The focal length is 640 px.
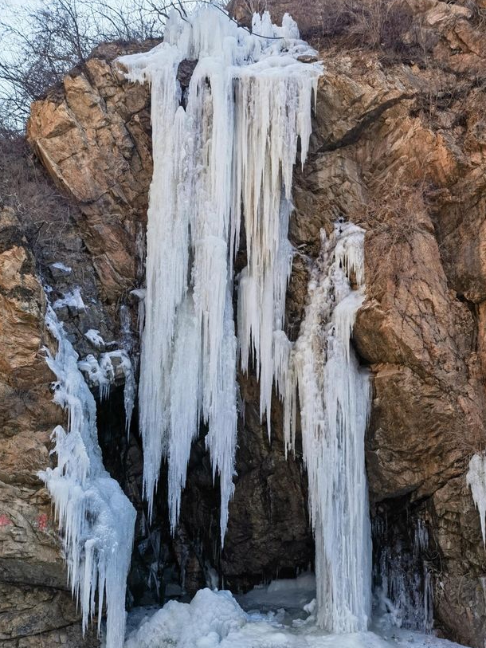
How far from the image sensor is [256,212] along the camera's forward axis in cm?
922

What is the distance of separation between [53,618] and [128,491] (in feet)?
8.05

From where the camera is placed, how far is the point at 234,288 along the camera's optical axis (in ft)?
31.4

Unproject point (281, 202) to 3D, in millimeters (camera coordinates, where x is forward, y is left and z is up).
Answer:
(9466, -574, 1799)

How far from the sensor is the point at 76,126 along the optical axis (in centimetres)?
961

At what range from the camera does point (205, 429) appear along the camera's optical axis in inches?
387

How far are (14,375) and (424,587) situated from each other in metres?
6.09

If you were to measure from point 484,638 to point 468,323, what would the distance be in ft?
13.1

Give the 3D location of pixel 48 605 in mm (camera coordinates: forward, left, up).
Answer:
(7748, 2350, -3393)

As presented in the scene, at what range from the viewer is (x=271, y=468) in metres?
10.0

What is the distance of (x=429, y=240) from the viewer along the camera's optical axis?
8.92 meters

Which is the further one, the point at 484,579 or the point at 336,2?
the point at 336,2

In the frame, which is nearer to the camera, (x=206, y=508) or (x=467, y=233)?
(x=467, y=233)

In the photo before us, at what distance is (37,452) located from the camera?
7.54 m

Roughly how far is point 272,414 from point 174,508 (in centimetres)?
195

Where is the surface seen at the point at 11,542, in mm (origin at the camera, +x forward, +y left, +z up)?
(7265, 2620, -2471)

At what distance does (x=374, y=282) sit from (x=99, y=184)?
4.36 meters

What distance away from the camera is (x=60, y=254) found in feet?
30.8

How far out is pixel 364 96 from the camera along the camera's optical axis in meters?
9.18

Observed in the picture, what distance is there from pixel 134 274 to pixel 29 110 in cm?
445

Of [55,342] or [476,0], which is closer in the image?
[55,342]
